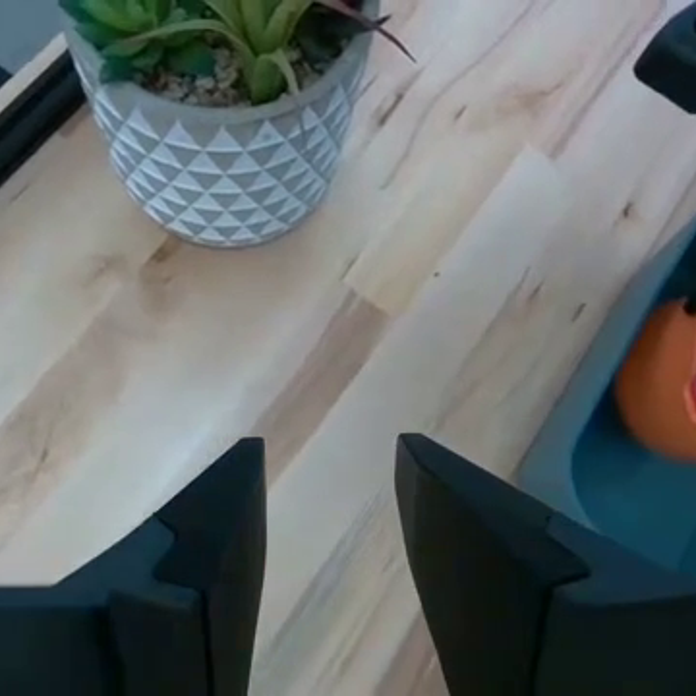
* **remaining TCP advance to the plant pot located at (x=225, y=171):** 18.8 centimeters
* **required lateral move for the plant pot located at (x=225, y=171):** Left
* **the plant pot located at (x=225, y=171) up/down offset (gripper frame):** Up 3.7 centimeters
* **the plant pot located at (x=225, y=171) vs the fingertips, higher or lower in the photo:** Higher
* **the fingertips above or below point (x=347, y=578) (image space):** Above
